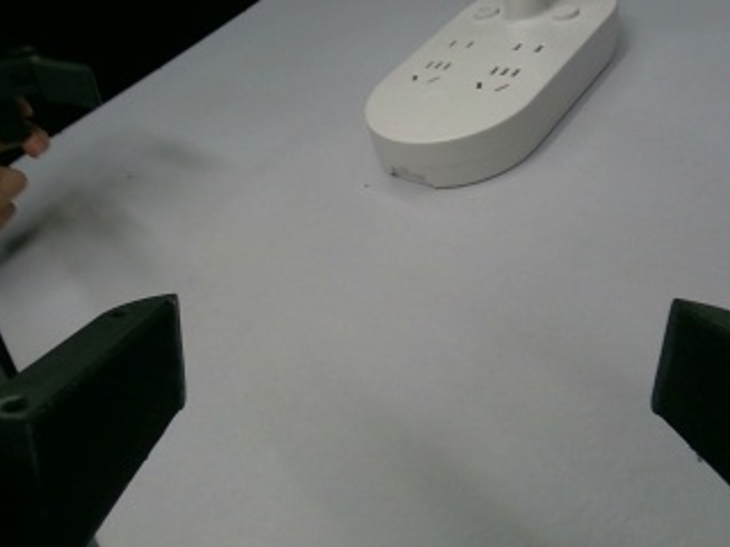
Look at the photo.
Prompt: Estimate how far from the lens the spot at pixel 85,147 is. Report lengths in centimetres. Answer in JSON.
Response: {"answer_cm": 47.7}

Prompt: Estimate how far from the lens the spot at pixel 240,267 is. Report lengths in centimetres. Answer in JSON.
Response: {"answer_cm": 27.8}

Prompt: Estimate how far from the lens the spot at pixel 26,452 is. Report lengths in centimetres. Answer in JSON.
Response: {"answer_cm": 5.7}

Prompt: Estimate how far from the lens the spot at pixel 142,67 is. Report lengths in centimetres. Answer in JSON.
Response: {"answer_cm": 61.4}

Prompt: Estimate how far from the lens the spot at pixel 167,156 is. Report lengths in centimetres. Answer in JSON.
Response: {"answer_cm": 40.2}

Prompt: Estimate how far from the lens the spot at pixel 427,26 is. Report lengths in centimetres. Answer in JSON.
Response: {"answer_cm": 39.7}

Prompt: The spot at pixel 268,108 — depth? Report lengths in centimetres. Answer in JSON.
Response: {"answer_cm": 39.9}

Prompt: What's the spatial distance between the spot at pixel 240,267 and the spot at pixel 167,156? Report lengths in centimetres. Answer in JSON.
Response: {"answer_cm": 17.9}

